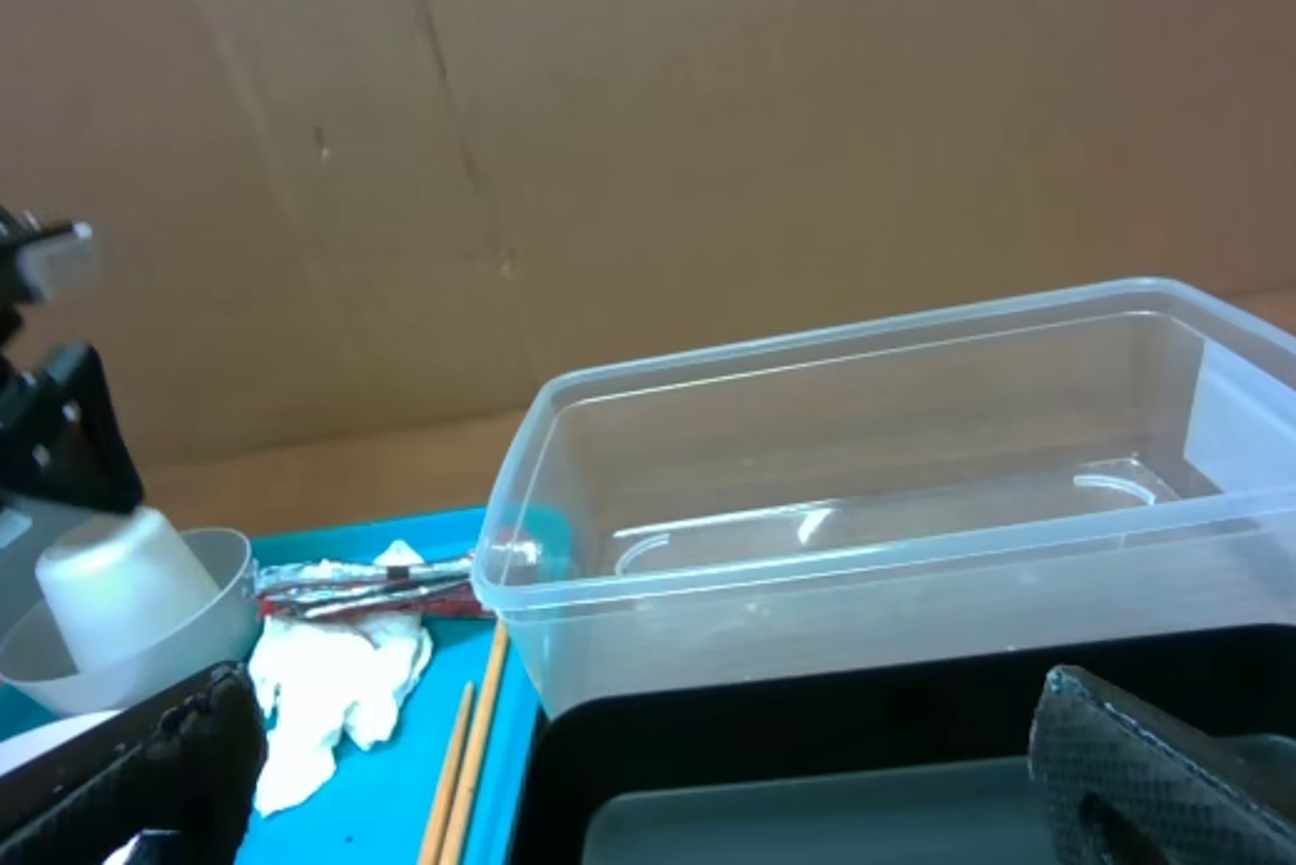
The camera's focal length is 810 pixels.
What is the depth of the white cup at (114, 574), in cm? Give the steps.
Real size ≈ 6.4 cm
Opposite edges: (85, 527), (155, 639)
Apparent size = √((155 - 85)² + (639 - 527)²) = 132 px
Depth = focal length · real size / apparent size = 810 · 6.4 / 132 = 39.3 cm
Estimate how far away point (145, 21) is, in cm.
53.7
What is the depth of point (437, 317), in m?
0.625
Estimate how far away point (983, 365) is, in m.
0.408
